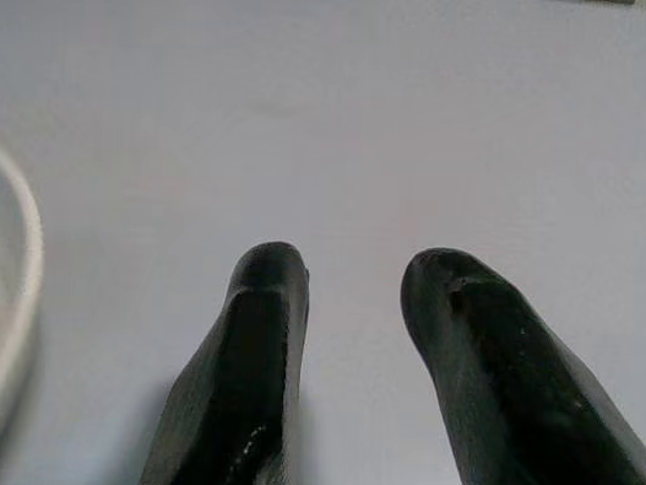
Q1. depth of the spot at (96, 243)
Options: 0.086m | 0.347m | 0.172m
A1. 0.172m

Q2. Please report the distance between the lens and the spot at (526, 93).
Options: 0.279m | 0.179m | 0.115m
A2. 0.279m

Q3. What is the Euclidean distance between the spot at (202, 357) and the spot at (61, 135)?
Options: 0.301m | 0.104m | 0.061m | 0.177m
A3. 0.177m

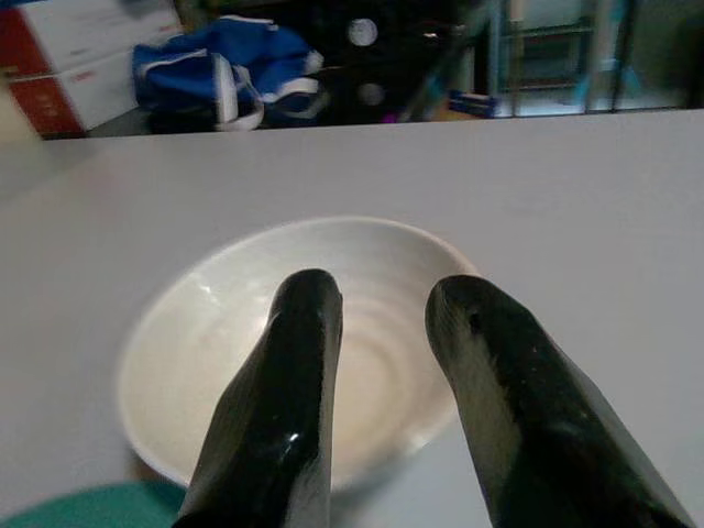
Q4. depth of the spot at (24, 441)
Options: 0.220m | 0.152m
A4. 0.220m

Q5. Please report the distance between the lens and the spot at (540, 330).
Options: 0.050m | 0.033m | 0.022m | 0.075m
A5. 0.075m

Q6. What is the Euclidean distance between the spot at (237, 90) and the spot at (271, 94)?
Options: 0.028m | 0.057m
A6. 0.057m

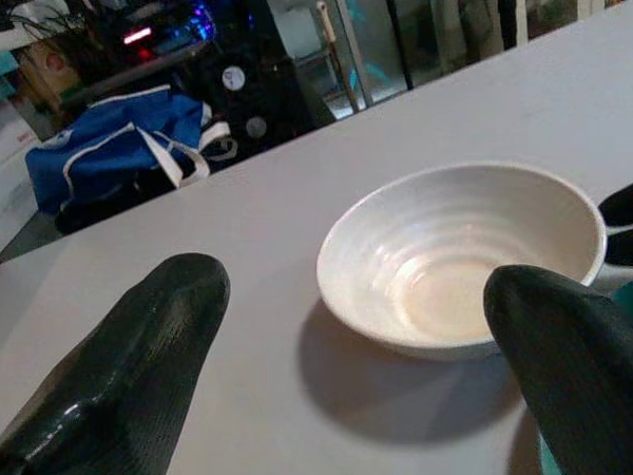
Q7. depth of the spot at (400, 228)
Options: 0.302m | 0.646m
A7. 0.302m

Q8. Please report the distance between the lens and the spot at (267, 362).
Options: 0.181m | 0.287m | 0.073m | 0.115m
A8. 0.287m

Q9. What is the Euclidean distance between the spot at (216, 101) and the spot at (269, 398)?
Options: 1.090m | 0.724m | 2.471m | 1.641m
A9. 0.724m

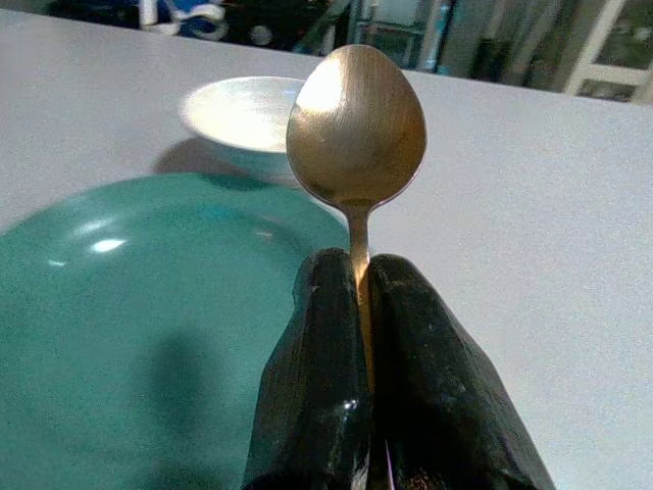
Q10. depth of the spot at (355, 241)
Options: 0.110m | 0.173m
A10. 0.110m

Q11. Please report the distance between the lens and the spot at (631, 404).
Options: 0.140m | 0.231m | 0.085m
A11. 0.231m

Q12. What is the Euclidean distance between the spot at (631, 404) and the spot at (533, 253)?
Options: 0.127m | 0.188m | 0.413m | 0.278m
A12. 0.127m

